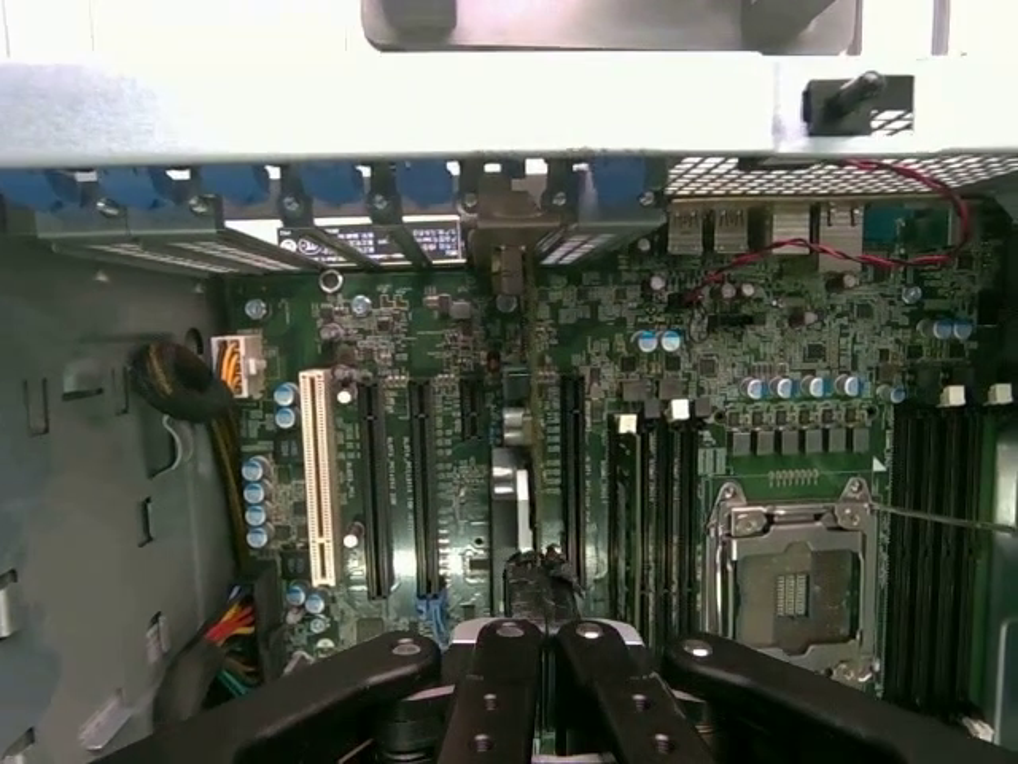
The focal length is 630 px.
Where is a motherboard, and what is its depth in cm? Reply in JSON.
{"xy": [702, 444], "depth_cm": 26.3}
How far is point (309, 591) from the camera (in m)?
0.257
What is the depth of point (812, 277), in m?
0.258
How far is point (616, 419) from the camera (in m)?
0.247
